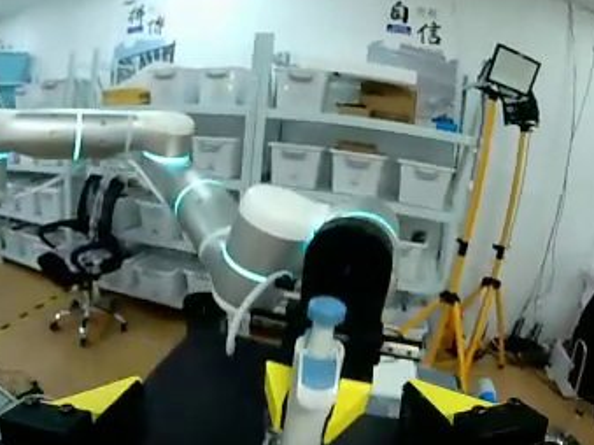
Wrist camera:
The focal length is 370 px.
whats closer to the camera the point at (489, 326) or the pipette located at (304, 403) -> The pipette located at (304, 403).
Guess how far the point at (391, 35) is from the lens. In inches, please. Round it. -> ~84 in.
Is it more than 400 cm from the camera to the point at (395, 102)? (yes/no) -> No.
